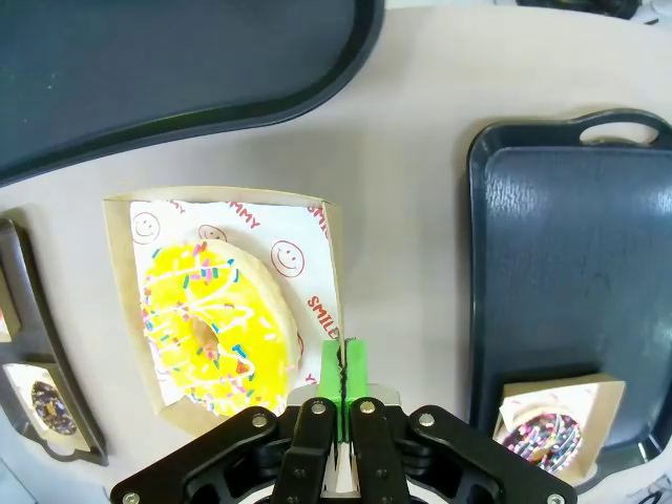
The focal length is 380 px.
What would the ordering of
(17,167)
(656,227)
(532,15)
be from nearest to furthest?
(532,15) → (656,227) → (17,167)

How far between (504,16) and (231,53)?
225 mm

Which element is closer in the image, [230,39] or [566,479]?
[230,39]

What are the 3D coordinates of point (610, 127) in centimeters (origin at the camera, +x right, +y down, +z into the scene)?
(22.7, -11.1, 24.5)

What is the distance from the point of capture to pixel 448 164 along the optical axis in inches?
11.14

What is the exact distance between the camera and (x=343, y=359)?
13.1cm

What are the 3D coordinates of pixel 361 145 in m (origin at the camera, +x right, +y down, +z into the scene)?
(0.019, -0.090, 0.288)

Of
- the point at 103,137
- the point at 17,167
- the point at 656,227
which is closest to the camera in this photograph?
the point at 656,227

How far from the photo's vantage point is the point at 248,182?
309mm

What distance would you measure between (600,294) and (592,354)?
0.211 ft

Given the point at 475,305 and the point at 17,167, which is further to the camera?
the point at 17,167

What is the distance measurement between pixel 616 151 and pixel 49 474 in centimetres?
105.9

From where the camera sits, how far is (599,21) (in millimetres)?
222

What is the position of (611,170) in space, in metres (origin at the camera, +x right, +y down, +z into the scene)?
(0.232, -0.077, 0.257)

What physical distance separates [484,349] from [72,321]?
466mm

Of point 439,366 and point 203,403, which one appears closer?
point 203,403

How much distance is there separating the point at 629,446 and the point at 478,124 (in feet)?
1.428

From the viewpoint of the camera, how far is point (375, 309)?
1.075 feet

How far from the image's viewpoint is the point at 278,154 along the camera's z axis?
0.980 ft

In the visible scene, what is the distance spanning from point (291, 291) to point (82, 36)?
0.373 m

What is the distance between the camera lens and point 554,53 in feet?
0.790

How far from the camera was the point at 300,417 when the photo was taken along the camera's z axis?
0.318 ft

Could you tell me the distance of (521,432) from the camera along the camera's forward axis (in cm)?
30.4
